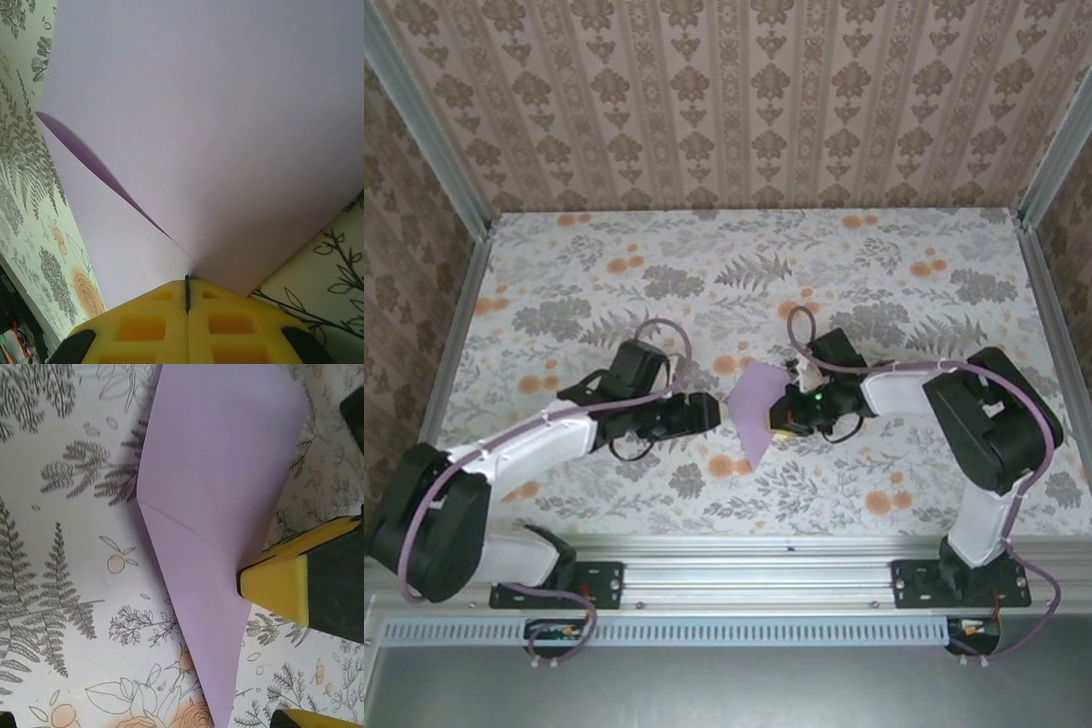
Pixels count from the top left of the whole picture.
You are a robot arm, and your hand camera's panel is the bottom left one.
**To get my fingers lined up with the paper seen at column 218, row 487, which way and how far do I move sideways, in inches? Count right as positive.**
1.6

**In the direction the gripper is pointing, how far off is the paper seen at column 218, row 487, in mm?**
122

